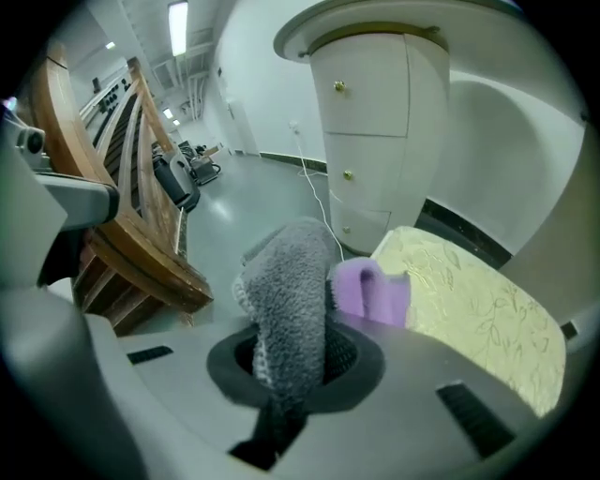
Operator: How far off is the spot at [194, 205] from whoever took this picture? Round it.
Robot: 145 centimeters
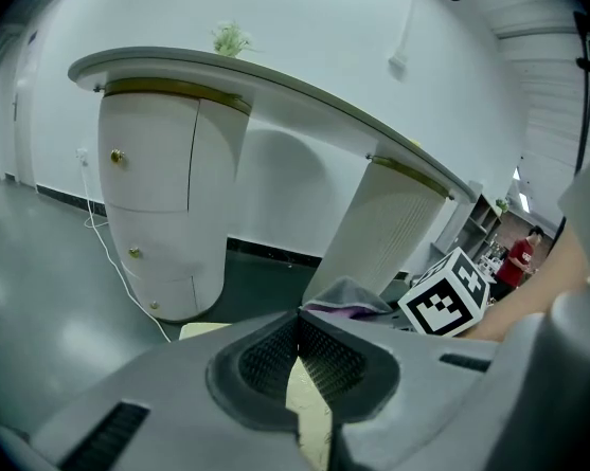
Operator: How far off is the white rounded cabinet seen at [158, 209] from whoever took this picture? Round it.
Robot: 27 centimeters
